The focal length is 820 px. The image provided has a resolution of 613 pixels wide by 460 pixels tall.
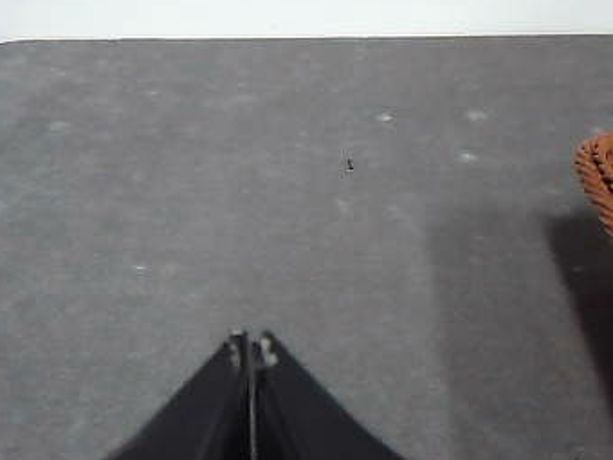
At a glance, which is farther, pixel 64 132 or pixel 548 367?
pixel 64 132

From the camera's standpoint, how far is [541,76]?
659 mm

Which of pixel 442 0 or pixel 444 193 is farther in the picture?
pixel 442 0

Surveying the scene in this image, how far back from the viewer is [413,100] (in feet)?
2.027

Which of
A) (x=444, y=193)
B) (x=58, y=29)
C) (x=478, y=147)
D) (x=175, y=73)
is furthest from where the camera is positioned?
(x=58, y=29)

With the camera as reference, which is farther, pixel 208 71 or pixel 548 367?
pixel 208 71

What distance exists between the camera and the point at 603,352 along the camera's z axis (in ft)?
1.190

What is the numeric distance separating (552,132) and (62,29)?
0.451 metres

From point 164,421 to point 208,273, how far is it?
315 mm

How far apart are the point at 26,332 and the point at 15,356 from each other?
1.6cm

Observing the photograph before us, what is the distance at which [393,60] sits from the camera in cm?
69.9

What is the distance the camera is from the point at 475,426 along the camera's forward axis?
0.322 meters

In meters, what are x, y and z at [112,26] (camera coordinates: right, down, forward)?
(-0.180, -0.190, 0.746)

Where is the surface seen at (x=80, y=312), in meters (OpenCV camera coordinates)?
(-0.106, 0.039, 0.380)

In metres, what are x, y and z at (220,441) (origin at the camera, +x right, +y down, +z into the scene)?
(-0.010, 0.025, 0.097)

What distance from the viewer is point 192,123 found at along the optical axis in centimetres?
58.1

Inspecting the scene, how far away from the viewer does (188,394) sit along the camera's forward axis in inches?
4.21

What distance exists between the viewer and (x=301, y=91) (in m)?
0.640

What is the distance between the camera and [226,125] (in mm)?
577

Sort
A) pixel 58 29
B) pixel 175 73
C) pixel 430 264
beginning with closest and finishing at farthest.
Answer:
pixel 430 264, pixel 175 73, pixel 58 29

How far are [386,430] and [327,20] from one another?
506mm

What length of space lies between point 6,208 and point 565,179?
333mm

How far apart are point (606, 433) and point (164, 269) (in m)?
0.213
